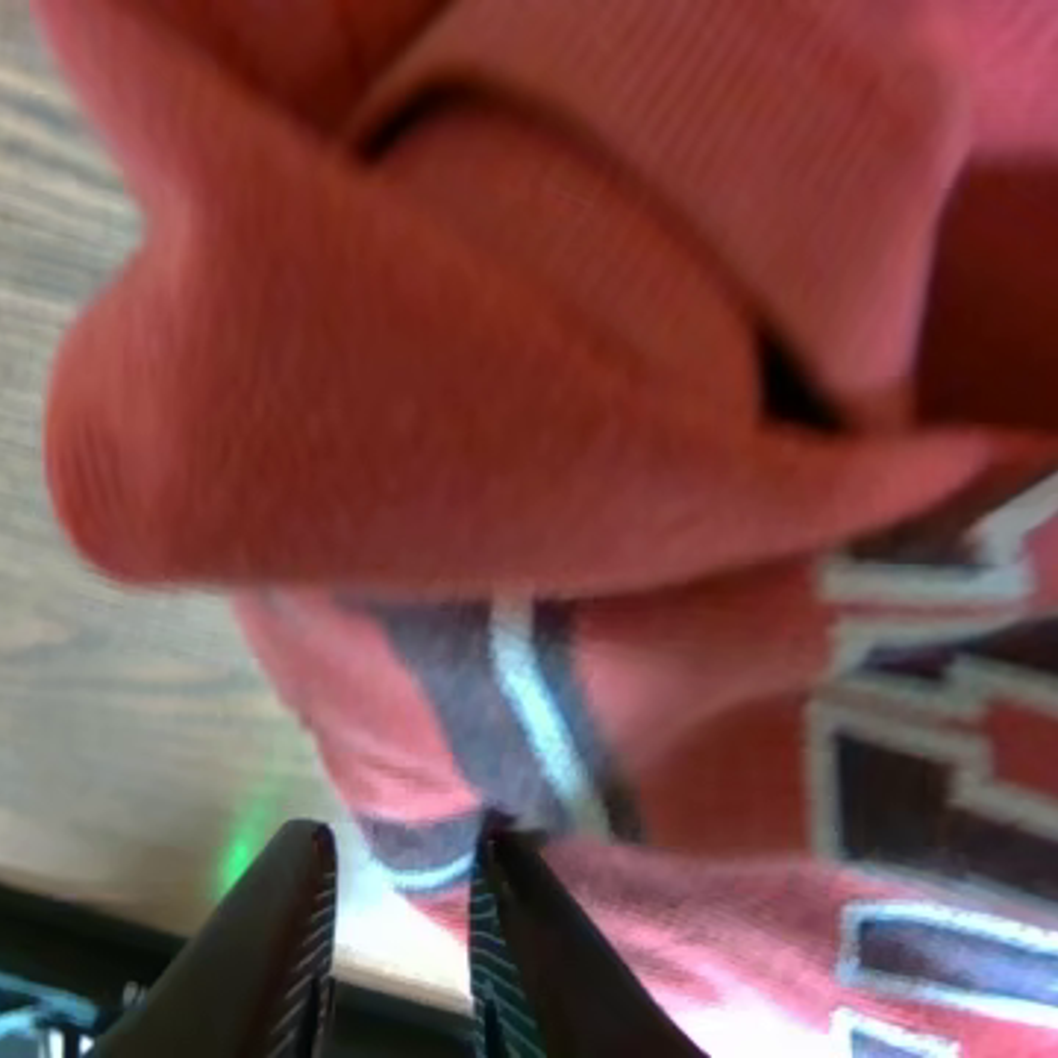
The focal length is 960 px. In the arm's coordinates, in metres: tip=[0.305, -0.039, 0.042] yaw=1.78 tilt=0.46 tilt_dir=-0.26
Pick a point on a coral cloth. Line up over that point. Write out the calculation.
Coral cloth: pixel (695, 365)
Spot straight below the gripper: (485, 508)
Offset right in the image ≈ 0.018 m
Offset up in the image ≈ 0.045 m
Image right, in the arm's axes = (cos(yaw), sin(yaw)) = (cos(1.78), sin(1.78)) = (-0.208, 0.978)
Image up, in the arm's axes = (-sin(yaw), cos(yaw)) = (-0.978, -0.208)
Move = offset right × image right + offset up × image up = 0.018 × (-0.208, 0.978) + 0.045 × (-0.978, -0.208) = (-0.048, 0.008) m
New position = tip + move = (0.305, -0.039) + (-0.048, 0.008) = (0.257, -0.031) m
Length of the move = √((-0.048)² + 0.008²) = 0.049 m
Lined up before moving (within 0.02 m)? 0.049 ≥ 0.02, so no
